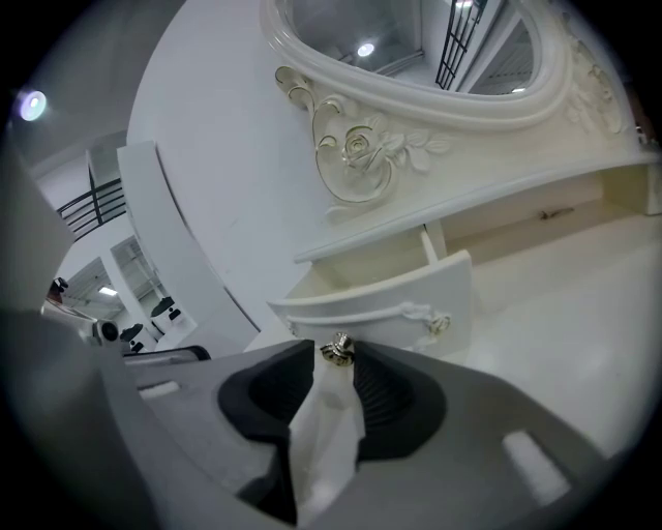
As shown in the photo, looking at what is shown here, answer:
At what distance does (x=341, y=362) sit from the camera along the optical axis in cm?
10.2

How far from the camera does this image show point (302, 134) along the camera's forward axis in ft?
0.851

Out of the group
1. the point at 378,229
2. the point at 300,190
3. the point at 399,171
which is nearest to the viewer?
the point at 378,229

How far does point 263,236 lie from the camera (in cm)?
45.3

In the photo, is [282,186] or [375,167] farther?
[282,186]

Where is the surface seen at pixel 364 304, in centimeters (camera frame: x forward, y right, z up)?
(9.8, 2.1, -2.6)

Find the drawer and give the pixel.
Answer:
(382,300)

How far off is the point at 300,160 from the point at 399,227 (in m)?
0.280

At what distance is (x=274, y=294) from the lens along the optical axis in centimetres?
58.9

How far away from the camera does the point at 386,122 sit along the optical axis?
0.175m

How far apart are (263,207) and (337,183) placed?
0.247m

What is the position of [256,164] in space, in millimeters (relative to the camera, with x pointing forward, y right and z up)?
(337, -195, 258)

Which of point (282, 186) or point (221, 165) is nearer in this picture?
point (282, 186)

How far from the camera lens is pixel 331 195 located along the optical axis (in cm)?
26.4

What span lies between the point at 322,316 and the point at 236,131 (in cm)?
50.6

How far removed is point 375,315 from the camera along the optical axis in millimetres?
96

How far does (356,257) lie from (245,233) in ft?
1.479

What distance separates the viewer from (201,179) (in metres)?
0.452
